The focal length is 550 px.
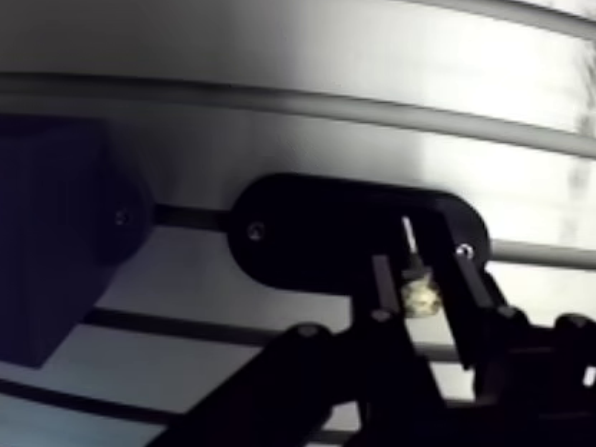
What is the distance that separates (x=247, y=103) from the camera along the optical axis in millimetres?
213

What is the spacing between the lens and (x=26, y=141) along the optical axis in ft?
0.473

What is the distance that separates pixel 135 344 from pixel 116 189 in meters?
0.073

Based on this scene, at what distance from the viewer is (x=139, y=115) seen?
0.211 m

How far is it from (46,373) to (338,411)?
0.142 meters

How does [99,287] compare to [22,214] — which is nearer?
[22,214]

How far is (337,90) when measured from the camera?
0.206m

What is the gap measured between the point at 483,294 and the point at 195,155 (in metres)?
0.123

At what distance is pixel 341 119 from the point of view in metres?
0.211

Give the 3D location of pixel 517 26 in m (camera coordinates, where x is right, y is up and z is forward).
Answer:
(0.087, 0.079, 0.198)

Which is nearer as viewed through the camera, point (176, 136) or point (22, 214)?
point (22, 214)

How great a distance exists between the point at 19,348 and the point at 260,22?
145 millimetres

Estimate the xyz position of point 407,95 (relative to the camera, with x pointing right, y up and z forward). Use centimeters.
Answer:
(4.2, 5.0, 20.6)

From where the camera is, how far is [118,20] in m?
0.200

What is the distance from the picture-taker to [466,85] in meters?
0.204

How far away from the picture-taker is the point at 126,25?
0.659ft

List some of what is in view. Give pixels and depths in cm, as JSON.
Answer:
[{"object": "black oval holder plate", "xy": [321, 229], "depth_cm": 20.9}]
